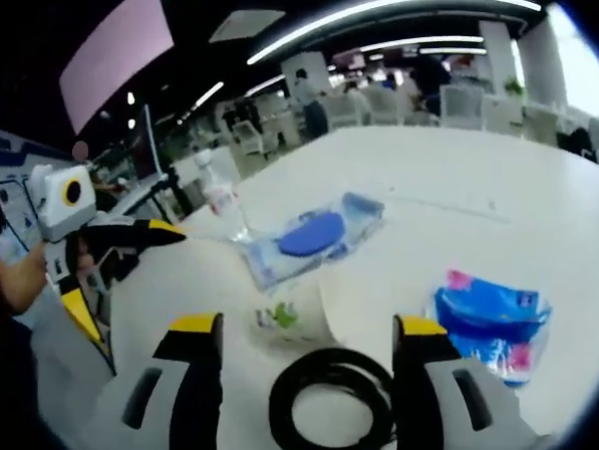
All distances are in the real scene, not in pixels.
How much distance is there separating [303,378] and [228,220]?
0.950 feet

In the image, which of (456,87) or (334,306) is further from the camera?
(456,87)

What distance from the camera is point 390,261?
9.61 inches

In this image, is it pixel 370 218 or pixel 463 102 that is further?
pixel 463 102

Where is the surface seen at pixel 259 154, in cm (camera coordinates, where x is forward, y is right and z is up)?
(336.3, -67.0, 117.4)

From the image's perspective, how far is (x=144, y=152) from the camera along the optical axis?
53.4 cm

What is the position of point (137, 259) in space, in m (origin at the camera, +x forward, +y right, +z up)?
(0.470, -0.458, -0.099)

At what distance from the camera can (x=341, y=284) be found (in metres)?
0.242

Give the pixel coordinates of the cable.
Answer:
(326,412)

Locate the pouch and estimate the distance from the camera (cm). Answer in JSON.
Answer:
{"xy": [315, 237], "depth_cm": 31.2}

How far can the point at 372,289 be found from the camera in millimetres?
220

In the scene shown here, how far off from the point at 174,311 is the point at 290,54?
5806mm

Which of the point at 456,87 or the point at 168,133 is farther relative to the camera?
the point at 168,133

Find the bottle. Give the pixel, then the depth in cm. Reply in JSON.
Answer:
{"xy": [220, 193], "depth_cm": 34.1}

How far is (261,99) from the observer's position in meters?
4.728

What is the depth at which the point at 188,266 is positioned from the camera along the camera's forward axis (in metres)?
0.374

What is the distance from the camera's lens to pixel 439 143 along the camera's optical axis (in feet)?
1.686

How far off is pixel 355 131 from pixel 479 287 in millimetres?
876

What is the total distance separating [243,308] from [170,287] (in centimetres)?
18.8

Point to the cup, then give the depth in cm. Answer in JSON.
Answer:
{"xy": [297, 315], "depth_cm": 16.1}

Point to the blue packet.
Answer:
(492,319)

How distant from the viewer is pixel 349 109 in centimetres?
253.7
